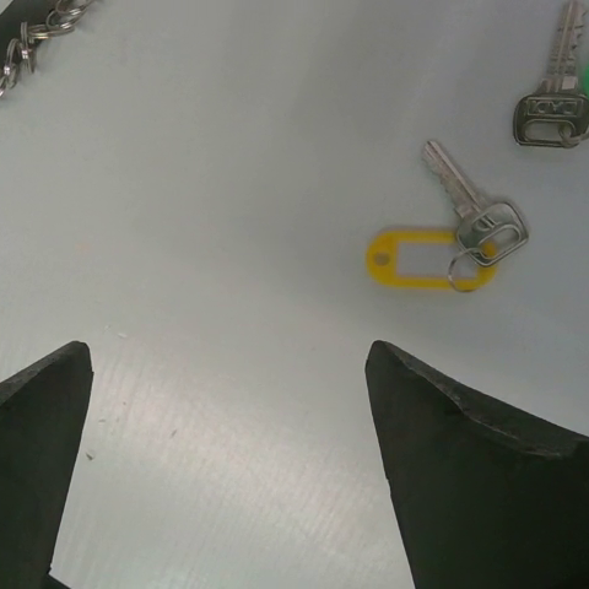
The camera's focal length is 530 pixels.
Q1. The camera is staying still. Which way should the yellow-tagged key move so it's centred from side to side in the photo?
A1. Left.

Q2. The yellow-tagged key wider than 2 inches?
A2. No.

